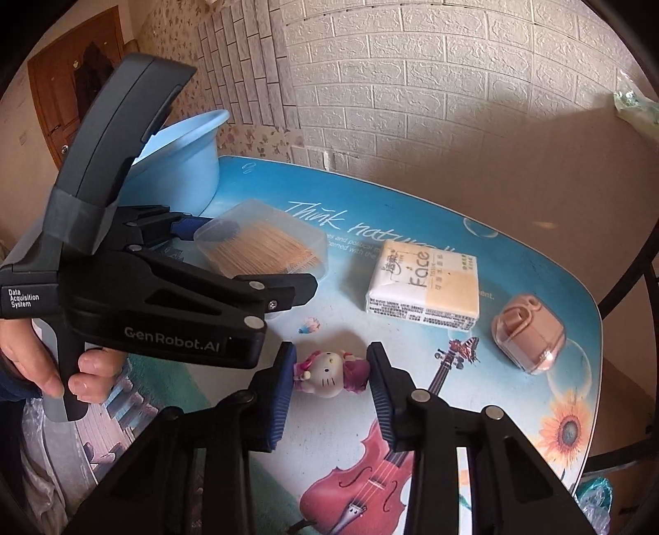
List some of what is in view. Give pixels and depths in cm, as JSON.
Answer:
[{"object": "cat figurine", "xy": [327, 372], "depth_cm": 10.5}, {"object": "desk", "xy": [515, 411], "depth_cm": 9.6}]

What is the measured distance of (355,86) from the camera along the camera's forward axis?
1.738 feet

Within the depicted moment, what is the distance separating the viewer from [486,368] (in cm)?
11.5

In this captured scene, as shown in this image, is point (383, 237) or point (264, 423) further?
point (383, 237)

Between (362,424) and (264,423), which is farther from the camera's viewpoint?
(362,424)

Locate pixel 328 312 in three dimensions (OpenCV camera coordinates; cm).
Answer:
(-0.1, 1.8, 15.0)

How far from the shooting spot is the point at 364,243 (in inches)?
7.35

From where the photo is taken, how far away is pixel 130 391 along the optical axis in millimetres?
118

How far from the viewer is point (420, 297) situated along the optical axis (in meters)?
0.126

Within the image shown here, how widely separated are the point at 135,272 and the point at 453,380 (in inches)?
6.11

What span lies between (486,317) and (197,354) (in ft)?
0.513

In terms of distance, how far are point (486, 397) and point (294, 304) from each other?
119mm

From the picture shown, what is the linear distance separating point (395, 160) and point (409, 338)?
2.119 ft

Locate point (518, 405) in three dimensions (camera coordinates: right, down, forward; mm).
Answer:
(103, 67, 97)

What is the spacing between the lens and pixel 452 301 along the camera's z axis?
0.401 ft

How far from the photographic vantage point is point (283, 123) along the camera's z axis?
0.793 m

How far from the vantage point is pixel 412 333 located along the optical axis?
136 millimetres
